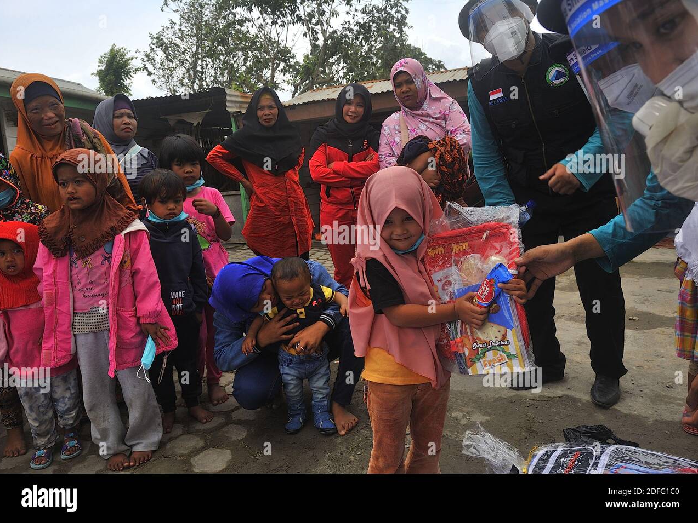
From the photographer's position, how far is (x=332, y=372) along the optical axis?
10.5 ft

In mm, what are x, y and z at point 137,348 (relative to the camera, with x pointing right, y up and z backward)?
(-1115, -459, -2439)

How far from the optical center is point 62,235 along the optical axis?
7.75ft

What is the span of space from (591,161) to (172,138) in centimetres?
262

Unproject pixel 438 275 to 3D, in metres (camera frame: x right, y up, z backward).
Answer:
(0.32, -0.05, -1.66)

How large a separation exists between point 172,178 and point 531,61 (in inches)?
80.7

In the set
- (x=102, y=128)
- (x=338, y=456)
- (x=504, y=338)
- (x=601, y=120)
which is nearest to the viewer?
(x=601, y=120)

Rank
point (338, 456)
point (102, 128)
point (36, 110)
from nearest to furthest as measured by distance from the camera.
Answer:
point (338, 456)
point (36, 110)
point (102, 128)

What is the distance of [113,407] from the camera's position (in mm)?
2506

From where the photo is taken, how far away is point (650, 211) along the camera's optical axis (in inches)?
44.2

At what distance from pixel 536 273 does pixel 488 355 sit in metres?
0.36

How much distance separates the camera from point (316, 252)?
8.05 m

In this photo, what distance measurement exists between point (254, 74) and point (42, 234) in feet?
53.0

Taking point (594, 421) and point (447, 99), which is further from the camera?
point (447, 99)

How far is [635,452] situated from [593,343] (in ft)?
4.11

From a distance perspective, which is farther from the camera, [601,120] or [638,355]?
[638,355]

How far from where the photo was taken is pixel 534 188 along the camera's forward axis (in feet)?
8.21

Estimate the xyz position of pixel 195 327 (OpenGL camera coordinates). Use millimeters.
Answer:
(-936, -401, -2821)

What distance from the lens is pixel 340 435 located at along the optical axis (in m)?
2.47

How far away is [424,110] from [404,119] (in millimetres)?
139

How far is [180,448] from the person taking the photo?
2.51m

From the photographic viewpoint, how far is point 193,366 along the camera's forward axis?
282cm

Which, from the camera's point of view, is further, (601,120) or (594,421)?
(594,421)
